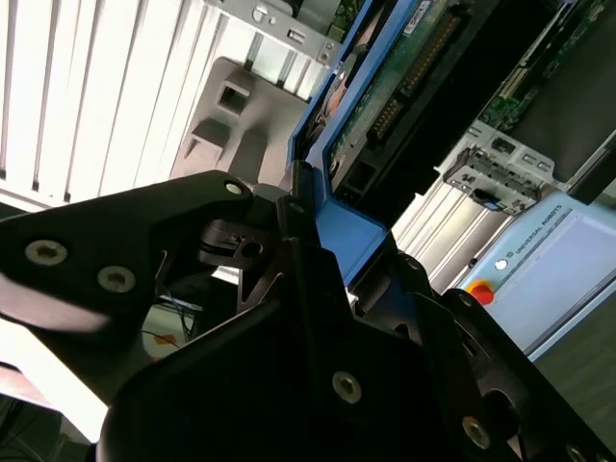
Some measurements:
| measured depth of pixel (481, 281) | 0.525 metres |
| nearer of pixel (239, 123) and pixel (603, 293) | pixel (239, 123) |
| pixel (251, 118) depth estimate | 0.442 metres |
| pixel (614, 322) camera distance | 1.778 metres |
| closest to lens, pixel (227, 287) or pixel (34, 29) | pixel (34, 29) |
